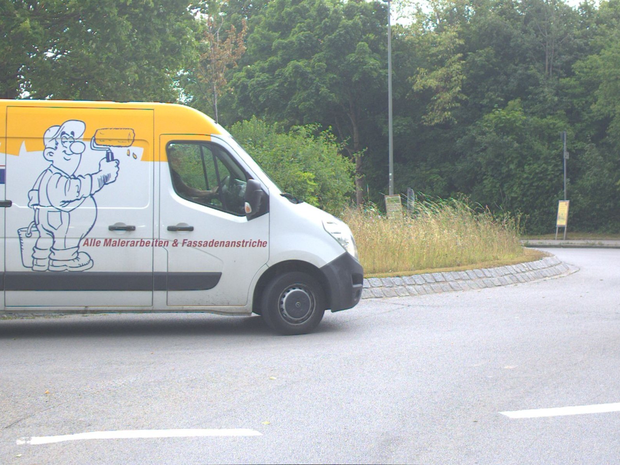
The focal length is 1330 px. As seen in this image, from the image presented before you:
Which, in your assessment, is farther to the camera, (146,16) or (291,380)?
(146,16)

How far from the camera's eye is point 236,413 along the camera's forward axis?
936 centimetres

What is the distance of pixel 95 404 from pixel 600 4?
136 ft

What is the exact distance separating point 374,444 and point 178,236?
5678 millimetres

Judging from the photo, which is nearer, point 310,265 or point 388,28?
point 310,265

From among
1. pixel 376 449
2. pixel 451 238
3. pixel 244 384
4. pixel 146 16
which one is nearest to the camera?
pixel 376 449

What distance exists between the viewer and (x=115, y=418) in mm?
8963

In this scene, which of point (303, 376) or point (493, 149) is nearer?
point (303, 376)

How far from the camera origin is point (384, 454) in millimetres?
7841

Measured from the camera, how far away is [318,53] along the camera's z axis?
49134 mm

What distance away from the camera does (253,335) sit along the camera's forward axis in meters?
13.9

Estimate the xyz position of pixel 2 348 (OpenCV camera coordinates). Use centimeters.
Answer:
(-300, 112, 1294)

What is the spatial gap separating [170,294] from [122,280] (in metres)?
0.50

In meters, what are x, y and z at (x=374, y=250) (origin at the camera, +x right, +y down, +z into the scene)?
(0.96, 0.27, 19.80)

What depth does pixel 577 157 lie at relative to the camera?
4149 cm

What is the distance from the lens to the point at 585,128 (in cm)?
4445

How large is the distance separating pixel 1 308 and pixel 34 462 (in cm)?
591

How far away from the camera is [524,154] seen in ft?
145

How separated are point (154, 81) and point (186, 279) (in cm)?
814

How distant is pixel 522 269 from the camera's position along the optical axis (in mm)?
20306

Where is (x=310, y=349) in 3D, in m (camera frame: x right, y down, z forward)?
(0.00, 1.11, 12.70)

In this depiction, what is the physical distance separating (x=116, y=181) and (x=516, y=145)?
32.0 metres

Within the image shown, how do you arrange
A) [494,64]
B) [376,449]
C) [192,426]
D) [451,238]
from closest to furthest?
[376,449], [192,426], [451,238], [494,64]
